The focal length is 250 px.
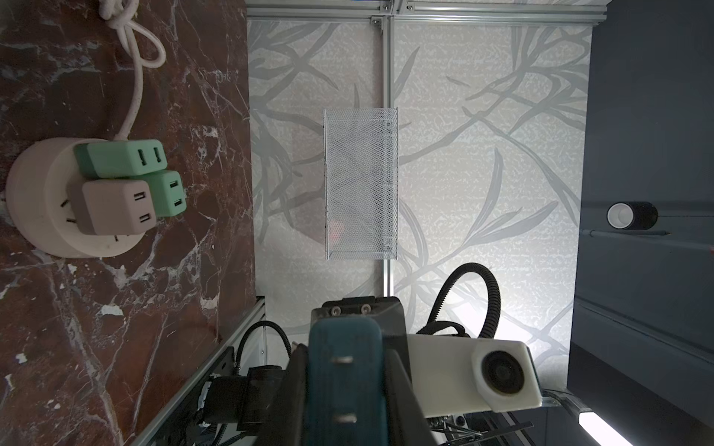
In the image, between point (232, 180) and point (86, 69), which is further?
point (232, 180)

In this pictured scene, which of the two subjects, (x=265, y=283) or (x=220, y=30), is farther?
(x=265, y=283)

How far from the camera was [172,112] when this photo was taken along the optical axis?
355mm

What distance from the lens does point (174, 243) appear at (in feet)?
1.18

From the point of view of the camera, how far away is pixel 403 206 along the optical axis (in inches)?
28.59

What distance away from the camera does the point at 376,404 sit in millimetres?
81

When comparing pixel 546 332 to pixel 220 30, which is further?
pixel 546 332

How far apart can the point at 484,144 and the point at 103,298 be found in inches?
32.52

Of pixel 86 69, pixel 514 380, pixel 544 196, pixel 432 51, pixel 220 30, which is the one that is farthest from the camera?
pixel 544 196

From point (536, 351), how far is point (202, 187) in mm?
987

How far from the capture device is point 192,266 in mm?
402

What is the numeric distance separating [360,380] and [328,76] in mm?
745

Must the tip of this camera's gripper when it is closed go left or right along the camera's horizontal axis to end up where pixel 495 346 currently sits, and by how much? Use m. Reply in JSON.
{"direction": "right", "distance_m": 0.090}

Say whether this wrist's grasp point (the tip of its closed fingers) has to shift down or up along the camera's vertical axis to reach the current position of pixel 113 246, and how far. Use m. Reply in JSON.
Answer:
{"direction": "up", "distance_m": 0.029}

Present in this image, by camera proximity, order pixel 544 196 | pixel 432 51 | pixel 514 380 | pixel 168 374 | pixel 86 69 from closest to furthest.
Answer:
pixel 514 380
pixel 86 69
pixel 168 374
pixel 432 51
pixel 544 196

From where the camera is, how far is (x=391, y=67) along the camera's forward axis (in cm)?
67.4

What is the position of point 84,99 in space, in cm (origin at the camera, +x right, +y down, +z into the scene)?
(-25.7, -10.9, 23.7)

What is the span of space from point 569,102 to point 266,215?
0.91 metres

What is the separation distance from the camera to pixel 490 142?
2.344 feet

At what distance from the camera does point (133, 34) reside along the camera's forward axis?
271 mm

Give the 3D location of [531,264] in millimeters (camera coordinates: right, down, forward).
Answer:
(526, 117, 747)

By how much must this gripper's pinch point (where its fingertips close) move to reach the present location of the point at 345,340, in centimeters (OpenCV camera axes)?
(-0.3, -1.2, -0.6)

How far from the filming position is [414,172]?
0.72 meters

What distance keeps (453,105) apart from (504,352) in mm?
691

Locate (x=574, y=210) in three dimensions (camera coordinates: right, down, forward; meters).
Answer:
(0.645, -0.031, 0.737)

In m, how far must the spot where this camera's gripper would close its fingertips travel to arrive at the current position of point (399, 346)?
0.08

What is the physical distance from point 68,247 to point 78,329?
0.271ft
